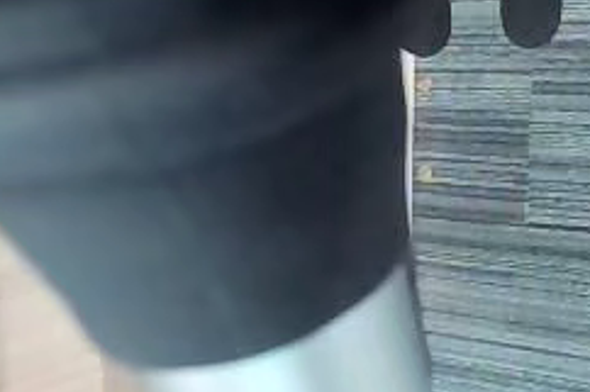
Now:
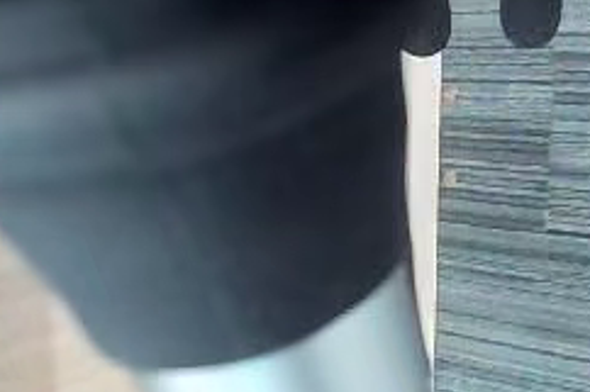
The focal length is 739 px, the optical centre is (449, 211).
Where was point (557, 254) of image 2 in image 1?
[537, 248]
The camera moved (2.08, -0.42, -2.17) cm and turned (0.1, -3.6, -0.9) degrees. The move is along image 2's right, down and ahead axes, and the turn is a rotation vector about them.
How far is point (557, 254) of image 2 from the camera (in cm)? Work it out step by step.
Same point in image 1: (537, 248)
Lens distortion: small
With the camera's turn undone = (537, 248) rotated by (-0.1, 3.6, 0.9) degrees = (584, 251)
Parallax in x = 584 - 557 = 27 px
Pixels from centre = 584 - 449 = 135 px
Depth = (focal length · move right - pixels from centre · move ahead) / parallax = (739 · 2.08 - 135 · (-2.17)) / 27 = (1537.12 - (-292.95)) / 27 = 1830.07 / 27 = 67.8 cm
